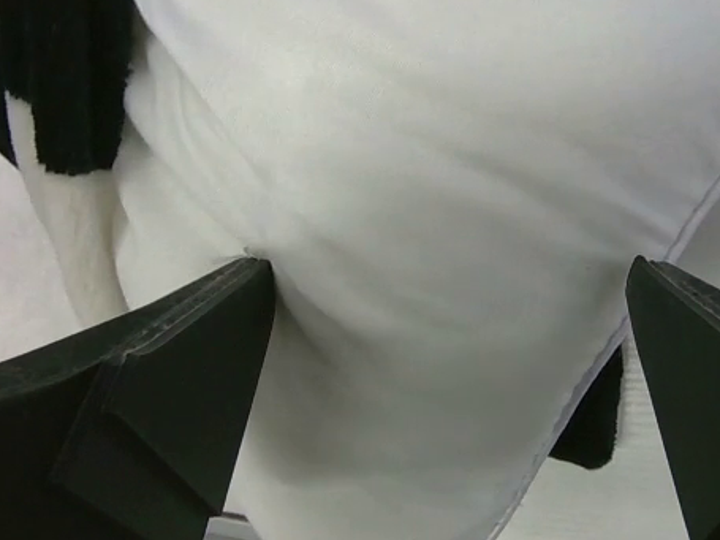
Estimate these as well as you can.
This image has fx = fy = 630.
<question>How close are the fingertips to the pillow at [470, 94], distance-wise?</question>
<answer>Roughly 41 mm</answer>
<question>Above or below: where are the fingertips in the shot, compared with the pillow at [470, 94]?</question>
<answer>Below</answer>
